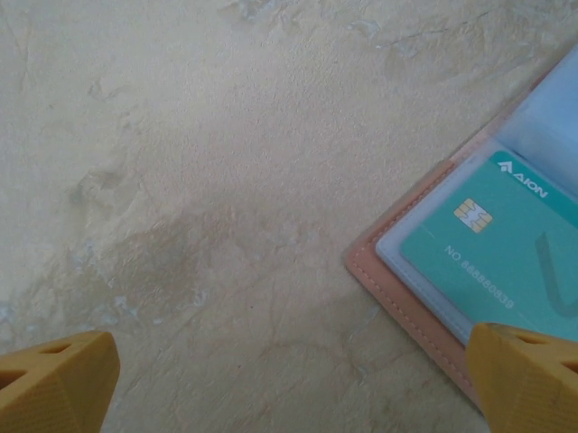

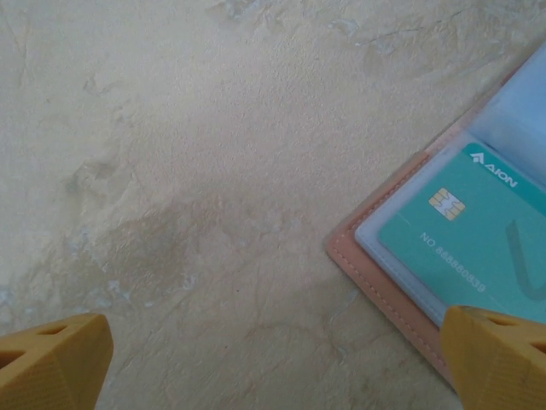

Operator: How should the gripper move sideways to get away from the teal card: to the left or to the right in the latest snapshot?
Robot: left
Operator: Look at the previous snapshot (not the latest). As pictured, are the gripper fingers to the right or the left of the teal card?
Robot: left
